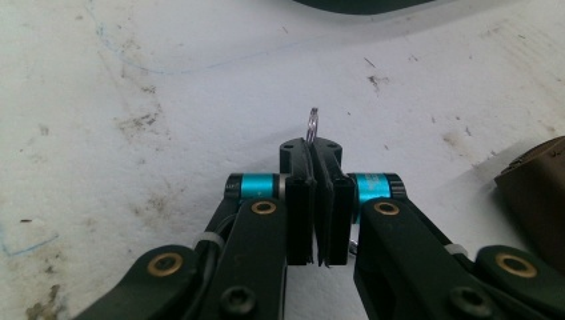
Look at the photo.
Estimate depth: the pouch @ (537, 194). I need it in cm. 11.6 centimeters
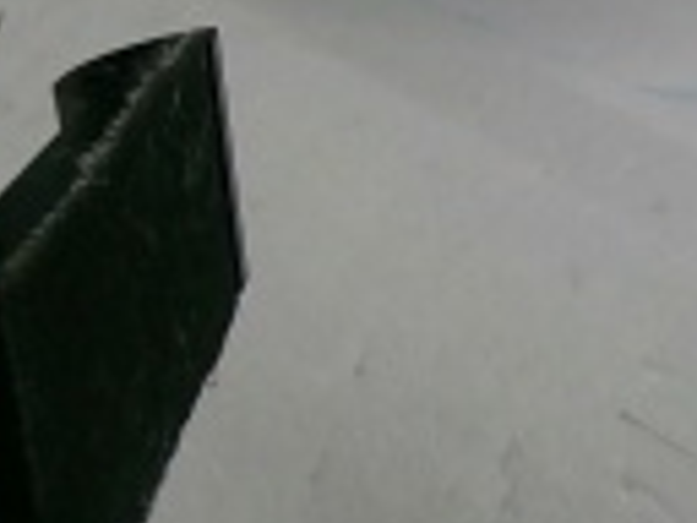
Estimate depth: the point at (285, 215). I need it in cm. 21.0 centimeters
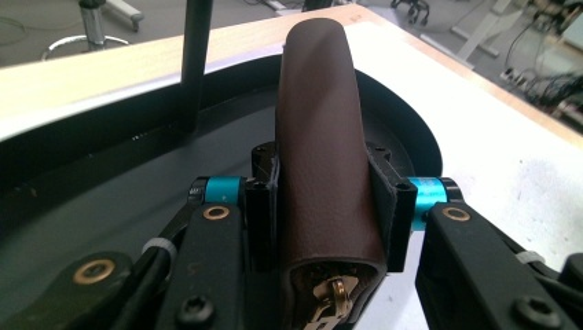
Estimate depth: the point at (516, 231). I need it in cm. 23.0 centimeters
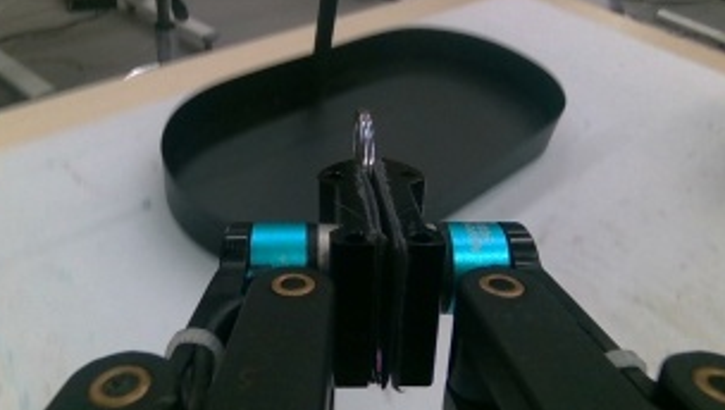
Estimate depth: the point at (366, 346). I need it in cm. 8.6 centimeters
